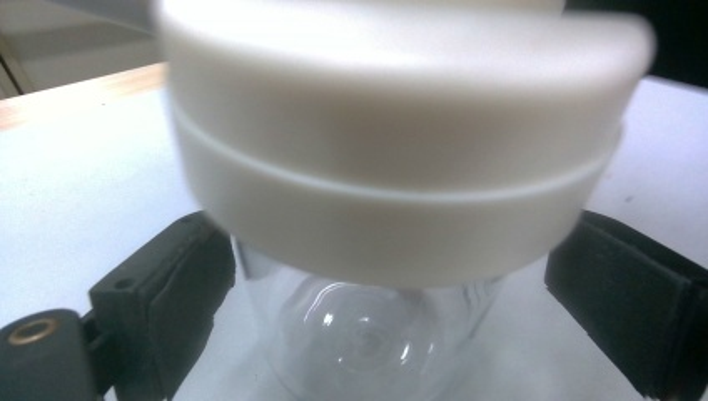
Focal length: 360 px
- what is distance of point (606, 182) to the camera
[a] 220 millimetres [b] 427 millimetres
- [a]
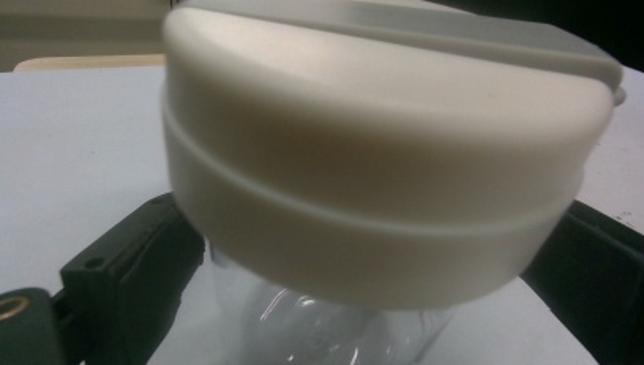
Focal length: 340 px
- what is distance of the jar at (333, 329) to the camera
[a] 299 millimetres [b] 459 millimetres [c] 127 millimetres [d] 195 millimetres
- [c]
